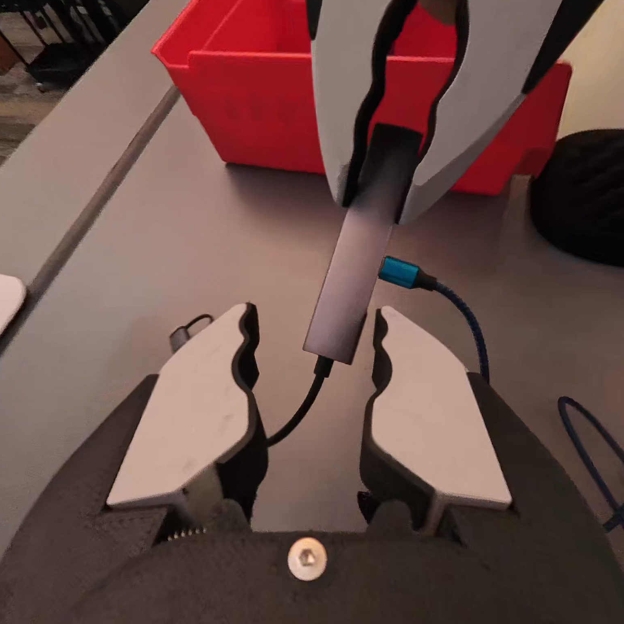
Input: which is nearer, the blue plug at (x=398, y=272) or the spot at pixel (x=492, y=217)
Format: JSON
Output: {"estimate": "blue plug at (x=398, y=272)"}
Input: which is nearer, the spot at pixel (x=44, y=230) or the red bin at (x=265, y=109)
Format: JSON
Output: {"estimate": "red bin at (x=265, y=109)"}
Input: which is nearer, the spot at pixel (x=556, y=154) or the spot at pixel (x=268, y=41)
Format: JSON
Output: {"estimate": "spot at pixel (x=556, y=154)"}
